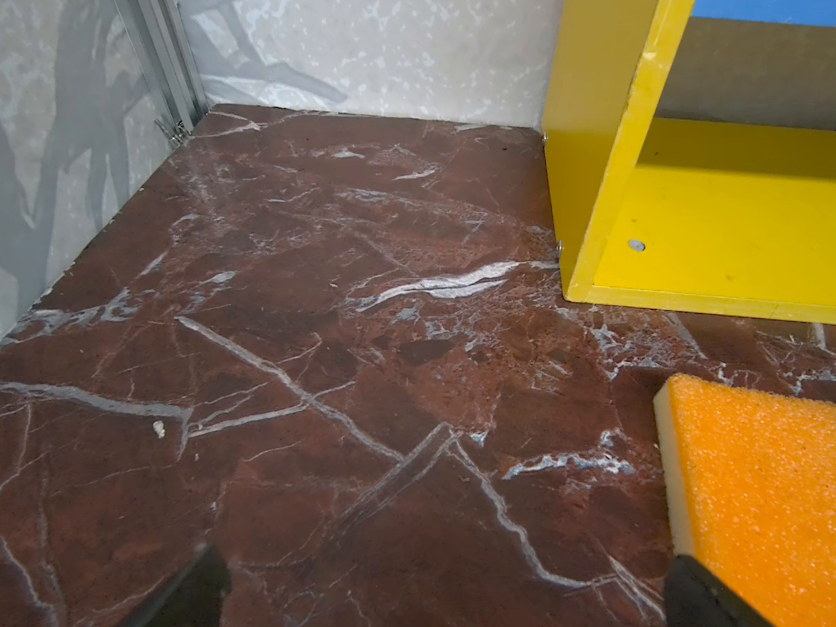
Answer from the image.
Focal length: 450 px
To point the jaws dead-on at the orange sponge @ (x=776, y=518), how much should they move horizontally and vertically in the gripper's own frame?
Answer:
Right 118 mm, down 41 mm.
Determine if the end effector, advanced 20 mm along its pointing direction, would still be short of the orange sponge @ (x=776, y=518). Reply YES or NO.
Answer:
YES.
